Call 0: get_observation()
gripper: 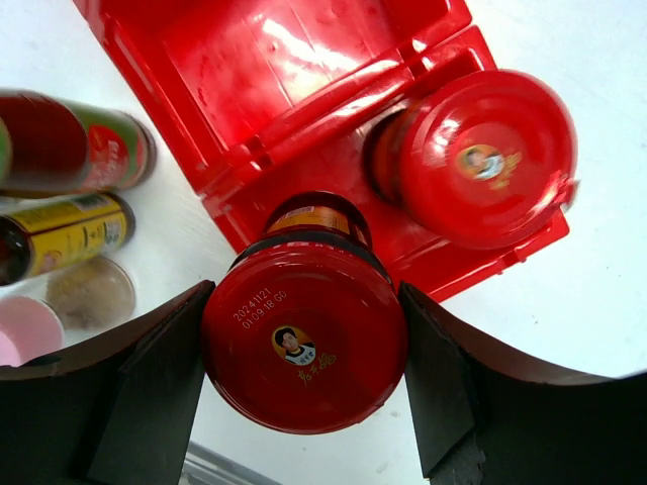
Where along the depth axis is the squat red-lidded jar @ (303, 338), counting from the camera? roughly 117 millimeters
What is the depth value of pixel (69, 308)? roughly 298 millimeters
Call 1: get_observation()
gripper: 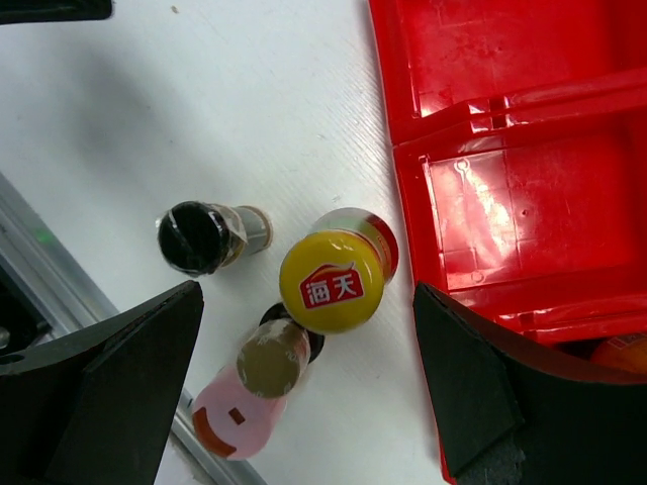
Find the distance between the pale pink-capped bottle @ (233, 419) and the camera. roughly 218 millimeters
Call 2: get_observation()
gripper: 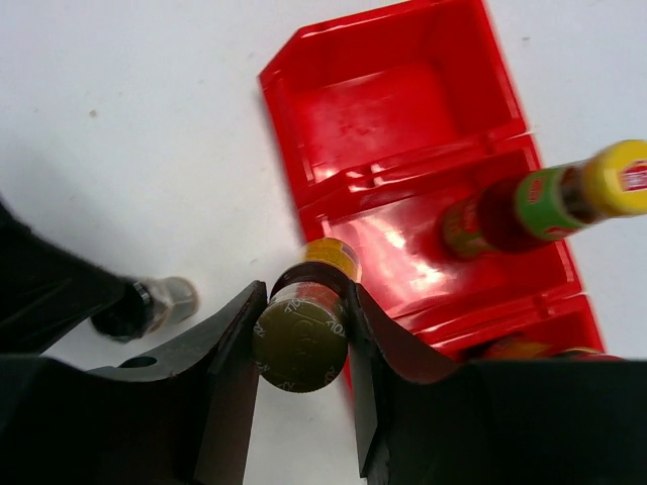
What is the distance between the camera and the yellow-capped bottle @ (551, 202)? roughly 200 millimeters
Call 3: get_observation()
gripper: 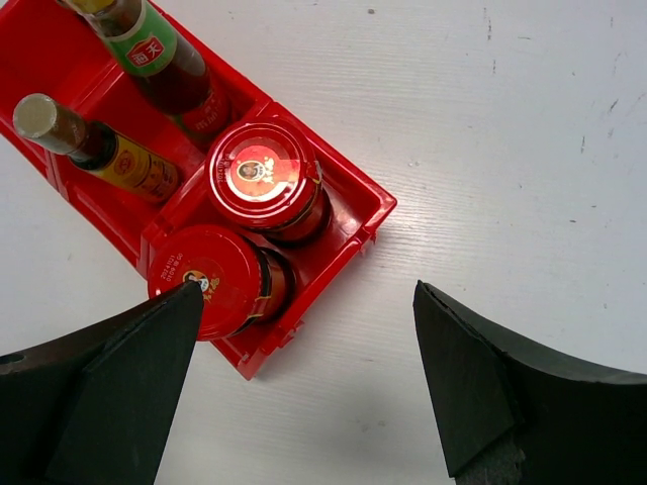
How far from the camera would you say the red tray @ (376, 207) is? roughly 278 millimeters
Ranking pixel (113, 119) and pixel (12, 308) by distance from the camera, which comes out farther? pixel (12, 308)
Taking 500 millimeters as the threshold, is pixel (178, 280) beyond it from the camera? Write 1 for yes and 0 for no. 0
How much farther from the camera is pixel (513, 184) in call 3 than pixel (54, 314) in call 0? 115 millimeters
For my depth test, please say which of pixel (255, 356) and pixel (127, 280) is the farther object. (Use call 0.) pixel (127, 280)
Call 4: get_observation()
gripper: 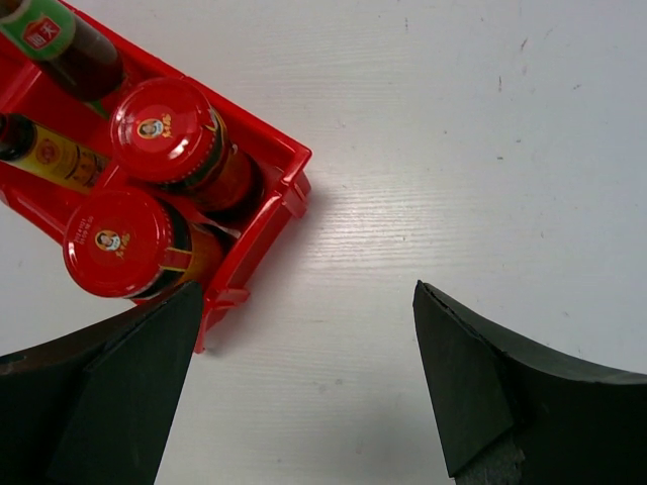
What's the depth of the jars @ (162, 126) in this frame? roughly 231 millimeters
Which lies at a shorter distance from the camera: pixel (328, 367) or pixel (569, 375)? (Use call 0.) pixel (569, 375)
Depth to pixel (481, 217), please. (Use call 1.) roughly 294 millimeters
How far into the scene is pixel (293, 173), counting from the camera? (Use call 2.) roughly 320 millimeters
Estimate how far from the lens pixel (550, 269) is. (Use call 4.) roughly 322 millimeters
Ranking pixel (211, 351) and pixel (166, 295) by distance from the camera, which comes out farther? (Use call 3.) pixel (211, 351)
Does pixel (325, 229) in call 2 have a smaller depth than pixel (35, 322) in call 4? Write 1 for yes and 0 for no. 1
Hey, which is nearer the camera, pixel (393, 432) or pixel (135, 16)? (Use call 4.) pixel (393, 432)
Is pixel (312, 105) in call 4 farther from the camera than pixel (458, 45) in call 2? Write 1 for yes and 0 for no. 1
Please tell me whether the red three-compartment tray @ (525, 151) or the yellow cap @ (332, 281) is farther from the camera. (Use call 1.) the red three-compartment tray
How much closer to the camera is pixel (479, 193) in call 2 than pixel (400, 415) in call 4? 43 millimeters
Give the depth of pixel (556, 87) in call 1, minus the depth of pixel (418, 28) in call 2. -99 millimeters
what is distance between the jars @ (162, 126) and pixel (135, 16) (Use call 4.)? roughly 269 millimeters
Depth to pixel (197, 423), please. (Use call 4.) roughly 341 millimeters
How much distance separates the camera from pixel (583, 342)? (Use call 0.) roughly 306 millimeters
